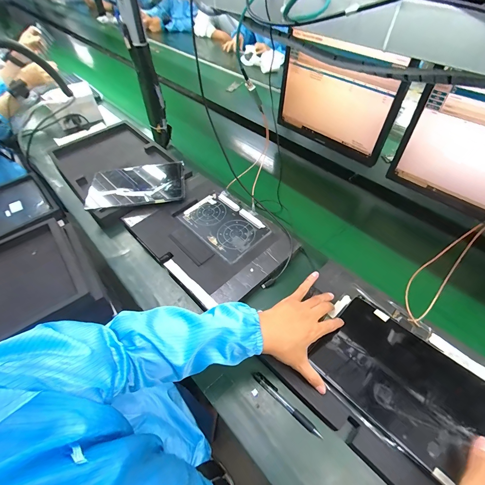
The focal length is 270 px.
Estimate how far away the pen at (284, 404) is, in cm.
45.7
